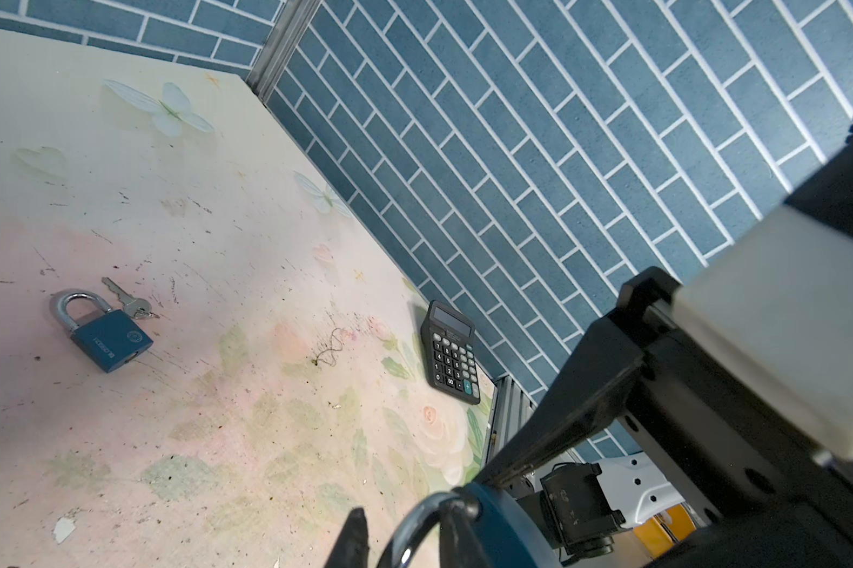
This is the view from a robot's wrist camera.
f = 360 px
1. Moving 50 cm along the pointing direction, do the gripper's fingertips overshoot the silver key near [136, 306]?
A: Yes B: No
A
2. Does the small blue padlock have to be pushed rightward to align with the gripper, assuming the gripper remains in place?
A: Yes B: No
A
3. Is the gripper to the right of the silver key?
A: No B: Yes
B
